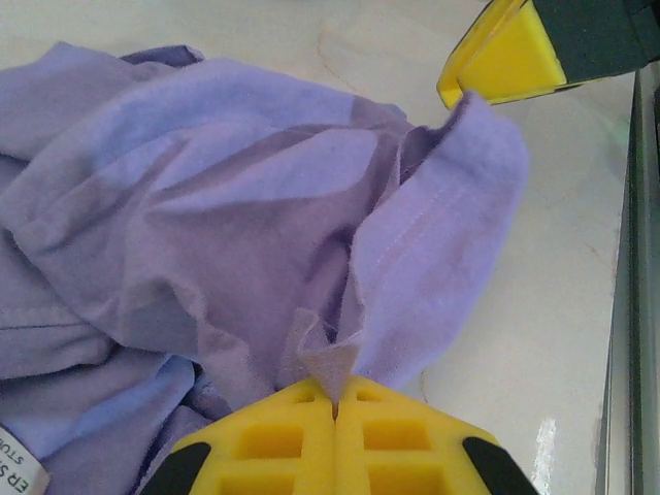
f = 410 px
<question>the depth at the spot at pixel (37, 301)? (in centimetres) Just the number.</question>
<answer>13.5</answer>
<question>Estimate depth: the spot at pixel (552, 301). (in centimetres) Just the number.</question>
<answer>21.6</answer>
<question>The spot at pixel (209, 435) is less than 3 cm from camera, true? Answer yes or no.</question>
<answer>no</answer>
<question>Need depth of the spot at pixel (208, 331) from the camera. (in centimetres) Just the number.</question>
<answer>11.3</answer>
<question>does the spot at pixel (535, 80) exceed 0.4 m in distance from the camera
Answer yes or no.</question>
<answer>no</answer>
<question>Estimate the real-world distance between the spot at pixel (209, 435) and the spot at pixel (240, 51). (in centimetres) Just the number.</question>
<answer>40.7</answer>
